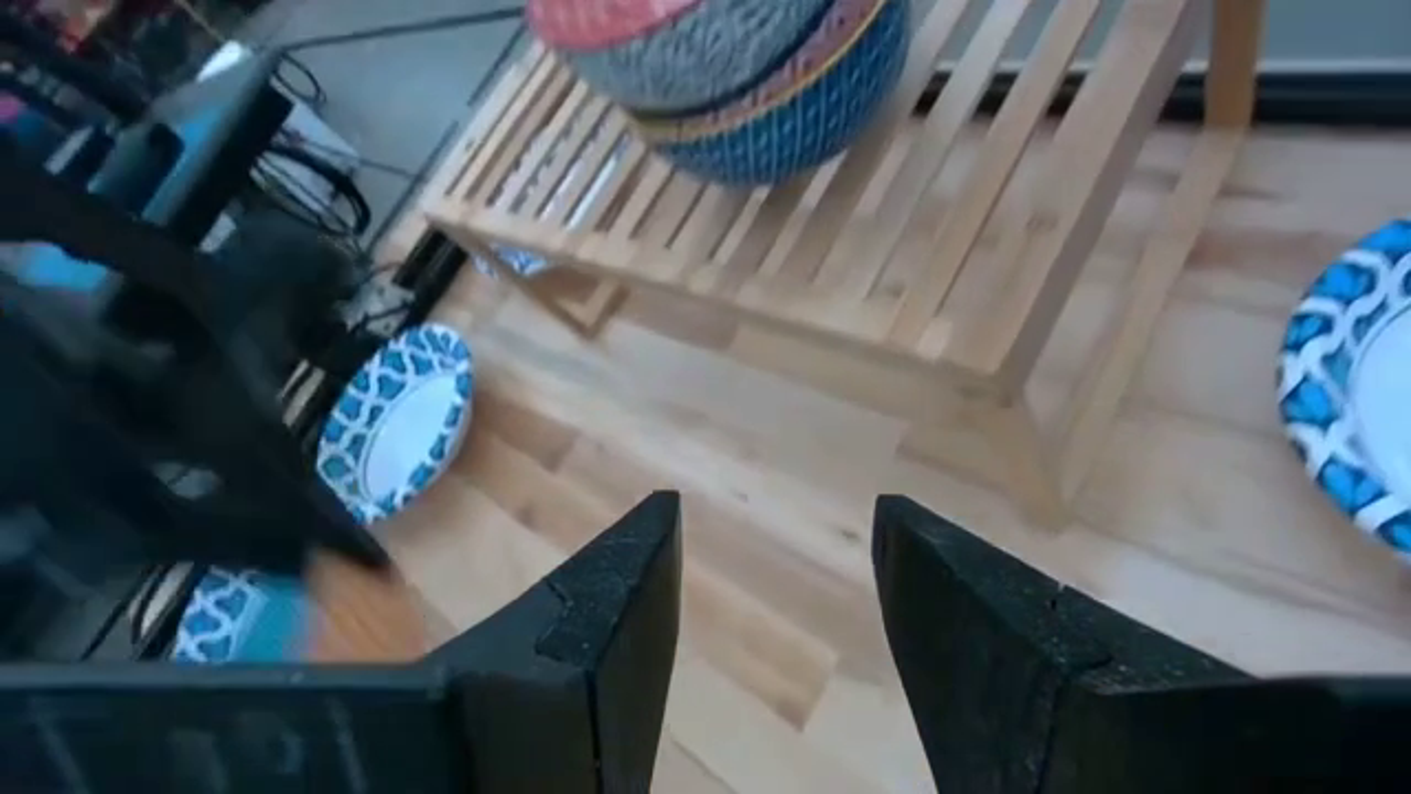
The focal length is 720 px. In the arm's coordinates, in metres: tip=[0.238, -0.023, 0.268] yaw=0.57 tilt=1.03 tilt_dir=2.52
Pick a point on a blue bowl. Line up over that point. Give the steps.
Blue bowl: pixel (777, 142)
Where the gripper would land: (1073, 737)
Gap right in the picture ≈ -0.024 m
Gap up in the picture ≈ 0.176 m
Picture right, in the arm's axes = (cos(yaw), sin(yaw)) = (cos(0.57), sin(0.57)) = (0.842, 0.540)
Picture up, in the arm's axes = (-sin(yaw), cos(yaw)) = (-0.540, 0.842)
Move = gap right × picture right + gap up × picture up = -0.024 × (0.842, 0.540) + 0.176 × (-0.540, 0.842) = (-0.115, 0.135) m
New position = tip + move = (0.238, -0.023) + (-0.115, 0.135) = (0.123, 0.112) m
Distance to move = √((-0.115)² + 0.135²) = 0.177 m
Already lined up (within 0.02 m)? 0.177 ≥ 0.02, so no
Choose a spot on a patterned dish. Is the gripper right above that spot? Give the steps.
Patterned dish: pixel (1345, 371)
Where the gripper would land: (1073, 737)
Gap right in the picture ≈ 0.143 m
Gap up in the picture ≈ 0.129 m
Picture right, in the arm's axes = (cos(yaw), sin(yaw)) = (cos(0.57), sin(0.57)) = (0.842, 0.540)
Picture up, in the arm's axes = (-sin(yaw), cos(yaw)) = (-0.540, 0.842)
Move = gap right × picture right + gap up × picture up = 0.143 × (0.842, 0.540) + 0.129 × (-0.540, 0.842) = (0.051, 0.186) m
New position = tip + move = (0.238, -0.023) + (0.051, 0.186) = (0.289, 0.163) m
Distance to move = √(0.051² + 0.186²) = 0.193 m
Lined up (within 0.02 m)? 0.193 ≥ 0.02, so no
